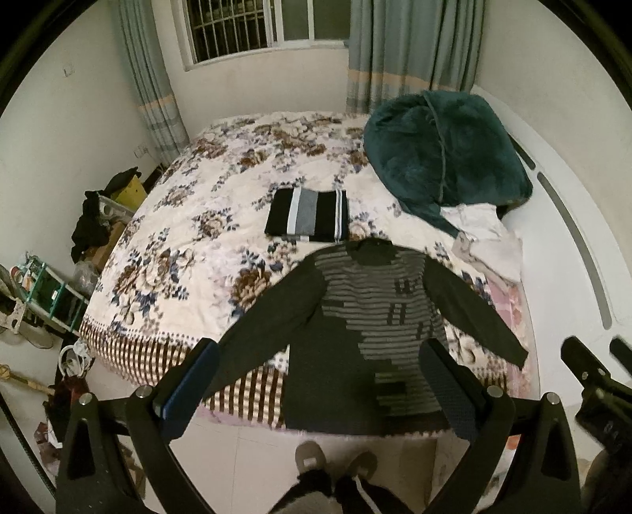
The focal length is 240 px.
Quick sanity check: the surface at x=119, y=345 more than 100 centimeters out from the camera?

No.

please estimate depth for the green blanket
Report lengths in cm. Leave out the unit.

84.5

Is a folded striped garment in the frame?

Yes.

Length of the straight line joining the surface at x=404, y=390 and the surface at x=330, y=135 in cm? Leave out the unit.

126.0

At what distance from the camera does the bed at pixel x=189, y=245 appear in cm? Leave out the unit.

83.8

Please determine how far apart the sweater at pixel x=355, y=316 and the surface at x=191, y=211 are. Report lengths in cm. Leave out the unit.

81.3

